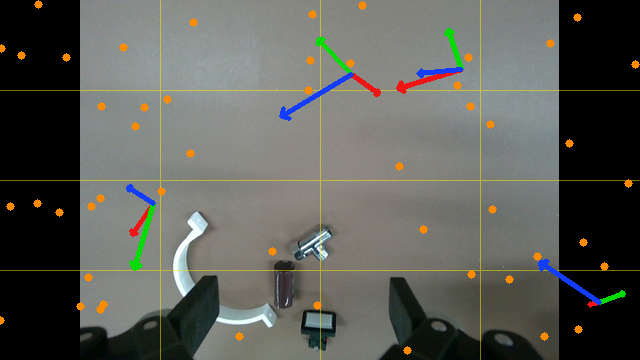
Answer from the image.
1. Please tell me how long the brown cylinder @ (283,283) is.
3 inches
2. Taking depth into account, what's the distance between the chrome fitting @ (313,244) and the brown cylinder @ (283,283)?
3 inches
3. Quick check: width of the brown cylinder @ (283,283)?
1 inch
